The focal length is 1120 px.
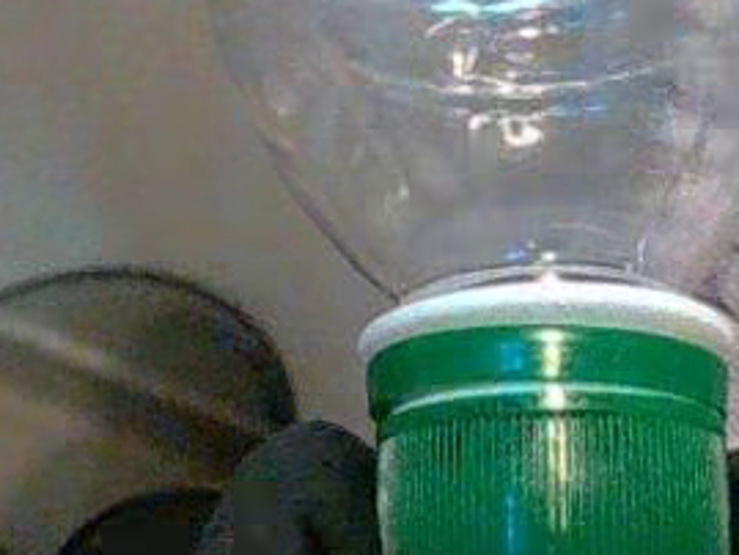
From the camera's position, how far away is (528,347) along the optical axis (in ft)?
0.248

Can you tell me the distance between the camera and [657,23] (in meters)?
0.108

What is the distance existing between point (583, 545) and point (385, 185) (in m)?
0.045

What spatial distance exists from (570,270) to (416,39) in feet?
0.115

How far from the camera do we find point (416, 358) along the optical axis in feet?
0.264

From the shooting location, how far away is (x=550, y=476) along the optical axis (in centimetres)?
7.4

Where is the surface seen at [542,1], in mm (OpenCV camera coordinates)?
(16, -25, 106)

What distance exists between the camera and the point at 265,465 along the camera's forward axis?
85 mm

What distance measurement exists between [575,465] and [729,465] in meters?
0.022

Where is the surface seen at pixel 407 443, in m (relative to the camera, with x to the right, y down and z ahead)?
(0.003, 0.012, 0.079)

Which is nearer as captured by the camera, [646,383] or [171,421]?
[646,383]

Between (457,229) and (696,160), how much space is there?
0.086 ft

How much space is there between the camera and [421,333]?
81mm

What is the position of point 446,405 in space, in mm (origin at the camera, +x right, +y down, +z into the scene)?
(5, 9, 77)

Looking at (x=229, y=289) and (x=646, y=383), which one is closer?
(x=646, y=383)

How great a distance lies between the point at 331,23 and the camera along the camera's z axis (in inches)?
4.31

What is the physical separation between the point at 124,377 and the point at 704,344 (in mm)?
748

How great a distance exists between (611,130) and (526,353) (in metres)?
0.037

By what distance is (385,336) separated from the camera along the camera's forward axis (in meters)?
0.085

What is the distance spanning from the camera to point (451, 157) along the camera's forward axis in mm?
105
